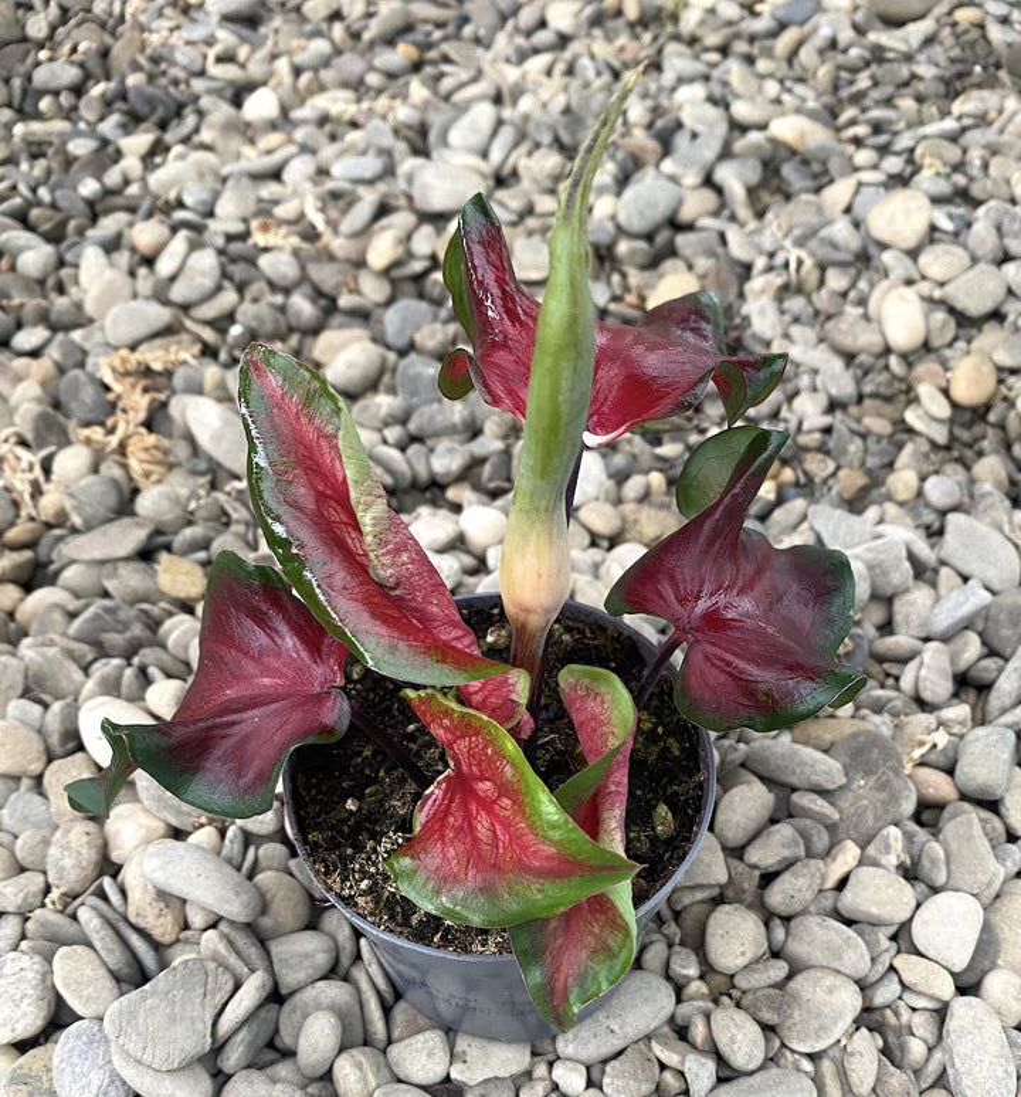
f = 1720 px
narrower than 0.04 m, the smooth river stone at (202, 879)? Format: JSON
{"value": true}

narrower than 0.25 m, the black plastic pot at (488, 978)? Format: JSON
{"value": true}

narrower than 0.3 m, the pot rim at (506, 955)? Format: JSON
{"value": true}

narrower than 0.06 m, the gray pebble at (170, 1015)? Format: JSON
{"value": true}

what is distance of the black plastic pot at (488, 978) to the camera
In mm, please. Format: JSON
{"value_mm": 513}

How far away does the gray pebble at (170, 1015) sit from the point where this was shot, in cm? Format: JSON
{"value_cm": 54.5}

